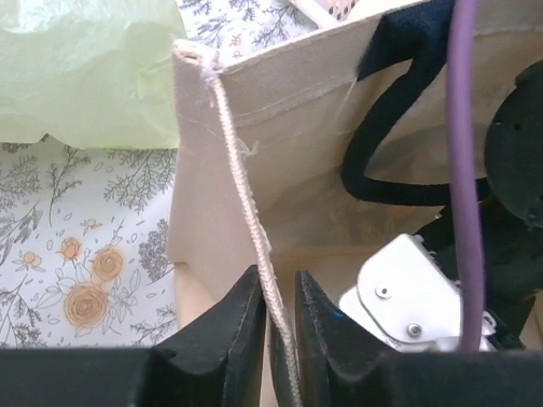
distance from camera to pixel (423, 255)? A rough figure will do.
18 cm.
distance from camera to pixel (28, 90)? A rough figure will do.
25 cm.
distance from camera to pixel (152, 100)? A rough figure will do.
33 cm.
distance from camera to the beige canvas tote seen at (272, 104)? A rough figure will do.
15 cm.
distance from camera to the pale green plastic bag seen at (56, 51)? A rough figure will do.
24 cm.
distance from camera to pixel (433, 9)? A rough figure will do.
14 cm.
